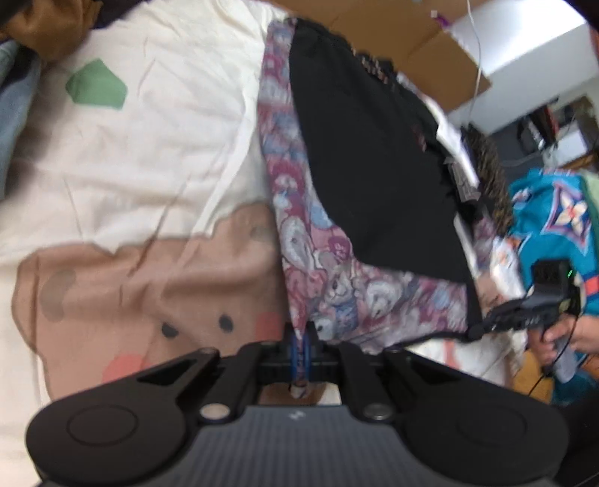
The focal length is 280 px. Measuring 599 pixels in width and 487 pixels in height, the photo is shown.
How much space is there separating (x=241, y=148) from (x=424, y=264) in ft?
0.779

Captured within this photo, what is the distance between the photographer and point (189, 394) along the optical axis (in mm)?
65

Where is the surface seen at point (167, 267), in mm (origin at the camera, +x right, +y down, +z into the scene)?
(-78, 3, 152)

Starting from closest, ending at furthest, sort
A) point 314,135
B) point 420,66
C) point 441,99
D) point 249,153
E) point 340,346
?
point 340,346
point 249,153
point 314,135
point 420,66
point 441,99

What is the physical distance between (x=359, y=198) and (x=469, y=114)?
28.82 inches

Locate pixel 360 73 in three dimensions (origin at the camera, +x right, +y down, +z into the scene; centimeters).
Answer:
(9.9, -30.2, 35.7)

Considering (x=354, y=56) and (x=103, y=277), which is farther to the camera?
(x=354, y=56)

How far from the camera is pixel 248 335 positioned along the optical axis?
0.528 feet

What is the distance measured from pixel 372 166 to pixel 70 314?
322mm

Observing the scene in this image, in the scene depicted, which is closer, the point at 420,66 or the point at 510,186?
the point at 420,66

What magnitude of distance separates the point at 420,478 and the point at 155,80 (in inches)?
11.33

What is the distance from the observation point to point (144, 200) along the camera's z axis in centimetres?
15.7

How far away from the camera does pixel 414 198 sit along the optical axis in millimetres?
343

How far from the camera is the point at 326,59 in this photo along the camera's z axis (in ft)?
1.106

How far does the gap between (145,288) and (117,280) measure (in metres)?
0.017

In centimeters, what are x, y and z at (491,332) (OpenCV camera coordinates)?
(25.9, 9.2, 29.6)

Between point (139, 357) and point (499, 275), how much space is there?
70.9 centimetres

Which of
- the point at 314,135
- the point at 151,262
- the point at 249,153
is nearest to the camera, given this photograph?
the point at 151,262

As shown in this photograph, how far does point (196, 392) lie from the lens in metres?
0.069

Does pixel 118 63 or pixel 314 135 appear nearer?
pixel 118 63

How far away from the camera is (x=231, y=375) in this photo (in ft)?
0.246

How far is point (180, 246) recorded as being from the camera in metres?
0.164

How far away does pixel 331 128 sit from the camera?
28.6 cm
